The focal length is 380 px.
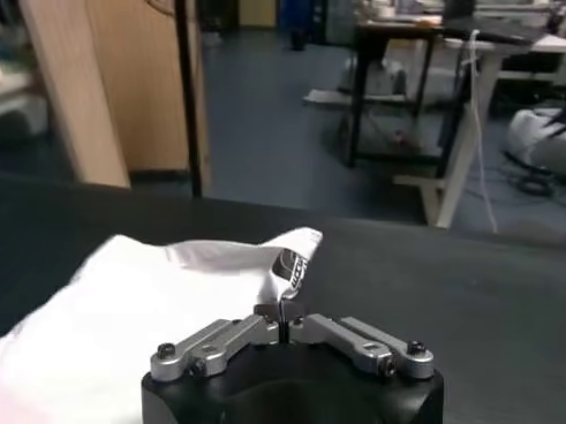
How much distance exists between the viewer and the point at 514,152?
7.607 feet

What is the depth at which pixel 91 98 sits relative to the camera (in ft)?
3.53

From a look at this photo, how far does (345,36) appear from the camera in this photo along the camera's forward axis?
5.39 meters

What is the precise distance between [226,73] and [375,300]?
13.350 feet

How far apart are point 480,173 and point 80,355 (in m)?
2.35

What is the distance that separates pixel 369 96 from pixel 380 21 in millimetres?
1404

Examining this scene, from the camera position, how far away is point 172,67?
1628mm

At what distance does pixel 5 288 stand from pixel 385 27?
69.78 inches

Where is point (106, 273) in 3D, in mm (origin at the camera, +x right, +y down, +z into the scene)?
(-125, 43, 260)

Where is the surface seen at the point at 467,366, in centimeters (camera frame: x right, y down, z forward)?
(10.2, 8.6, 21.5)

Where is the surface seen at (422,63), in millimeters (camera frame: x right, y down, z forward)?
(1127, -1200, 3158)

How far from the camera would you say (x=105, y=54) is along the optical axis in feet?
5.21

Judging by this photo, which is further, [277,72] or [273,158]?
[277,72]

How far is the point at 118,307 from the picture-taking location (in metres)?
0.24

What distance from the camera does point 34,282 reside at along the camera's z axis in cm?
25.9

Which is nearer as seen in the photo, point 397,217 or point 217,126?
point 397,217

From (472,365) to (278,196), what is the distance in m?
1.73

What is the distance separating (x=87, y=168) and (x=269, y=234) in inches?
32.31

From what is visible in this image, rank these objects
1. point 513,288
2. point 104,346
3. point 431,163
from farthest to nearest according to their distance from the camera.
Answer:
point 431,163 > point 513,288 > point 104,346

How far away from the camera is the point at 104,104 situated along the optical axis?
120.4 cm

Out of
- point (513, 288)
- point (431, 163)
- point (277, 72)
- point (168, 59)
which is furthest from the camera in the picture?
point (277, 72)

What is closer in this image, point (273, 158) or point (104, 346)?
point (104, 346)

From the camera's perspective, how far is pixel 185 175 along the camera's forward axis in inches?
78.25
